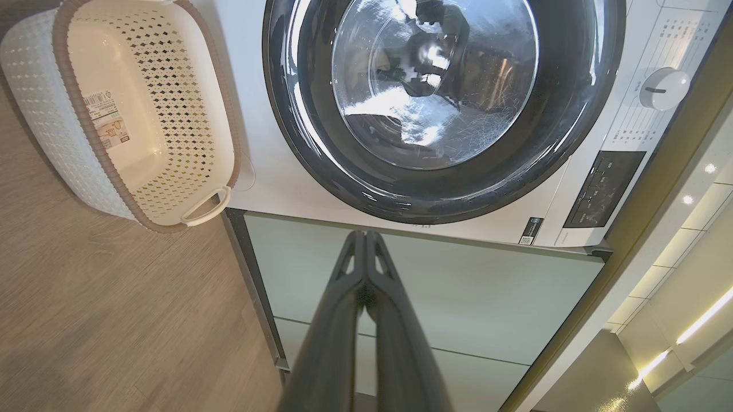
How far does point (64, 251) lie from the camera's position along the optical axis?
371mm

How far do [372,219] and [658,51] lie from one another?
1.658ft

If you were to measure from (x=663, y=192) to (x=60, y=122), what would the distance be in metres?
0.824

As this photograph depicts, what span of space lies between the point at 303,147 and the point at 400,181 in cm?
17.6

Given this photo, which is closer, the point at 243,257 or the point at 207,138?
the point at 207,138

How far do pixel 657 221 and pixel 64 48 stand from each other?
81.3 centimetres

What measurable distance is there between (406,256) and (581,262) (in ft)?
1.122

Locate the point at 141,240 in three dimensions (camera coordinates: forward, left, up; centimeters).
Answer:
(49.2, 40.3, -7.4)

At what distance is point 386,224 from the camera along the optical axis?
586 millimetres

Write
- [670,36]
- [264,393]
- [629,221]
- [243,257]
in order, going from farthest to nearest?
[264,393]
[243,257]
[629,221]
[670,36]

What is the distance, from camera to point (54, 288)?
36.2 centimetres

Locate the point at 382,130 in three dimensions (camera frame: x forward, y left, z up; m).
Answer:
(0.483, -0.027, 0.117)

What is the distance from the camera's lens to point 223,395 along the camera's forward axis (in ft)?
2.555

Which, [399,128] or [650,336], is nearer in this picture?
[399,128]

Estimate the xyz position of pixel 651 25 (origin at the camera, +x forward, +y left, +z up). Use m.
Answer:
(0.340, -0.366, 0.224)

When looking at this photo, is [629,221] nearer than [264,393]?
Yes

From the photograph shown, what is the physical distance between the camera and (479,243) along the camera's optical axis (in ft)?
1.860

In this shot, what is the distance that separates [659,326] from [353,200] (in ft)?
5.218

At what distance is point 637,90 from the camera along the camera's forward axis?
382 mm

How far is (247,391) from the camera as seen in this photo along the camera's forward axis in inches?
35.75

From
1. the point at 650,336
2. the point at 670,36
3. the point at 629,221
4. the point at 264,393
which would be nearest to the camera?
the point at 670,36

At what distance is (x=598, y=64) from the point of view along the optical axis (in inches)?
13.46

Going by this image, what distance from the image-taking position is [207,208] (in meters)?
0.451
